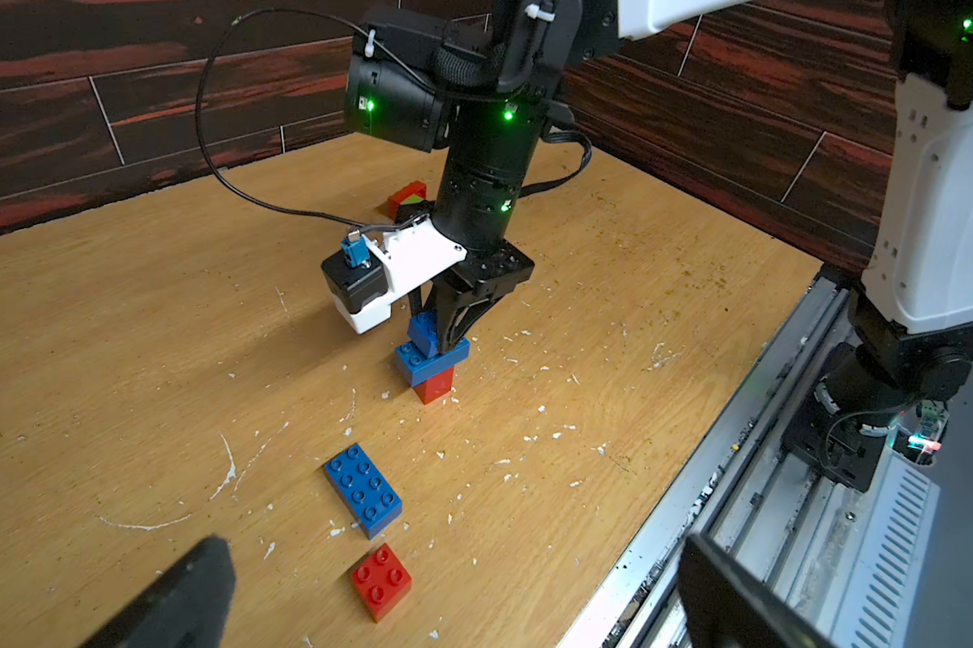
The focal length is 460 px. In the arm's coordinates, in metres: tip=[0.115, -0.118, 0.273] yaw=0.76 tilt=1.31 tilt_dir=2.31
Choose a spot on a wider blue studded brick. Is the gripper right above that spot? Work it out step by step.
Wider blue studded brick: at (434, 365)
Where the gripper would land: below the image
Gap right in the image ≈ 0.010 m
Gap up in the image ≈ 0.228 m
Image right, in the arm's axes = (cos(yaw), sin(yaw)) = (cos(0.76), sin(0.76)) = (0.725, 0.689)
Image up, in the arm's axes = (-sin(yaw), cos(yaw)) = (-0.689, 0.725)
Move = gap right × image right + gap up × image up = 0.010 × (0.725, 0.689) + 0.228 × (-0.689, 0.725) = (-0.150, 0.172) m
Target = tip + move = (0.115, -0.118) + (-0.150, 0.172) = (-0.035, 0.054) m
Length of the move = √((-0.150)² + 0.172²) = 0.228 m
Lined up (within 0.02 m)? 0.228 ≥ 0.02, so no
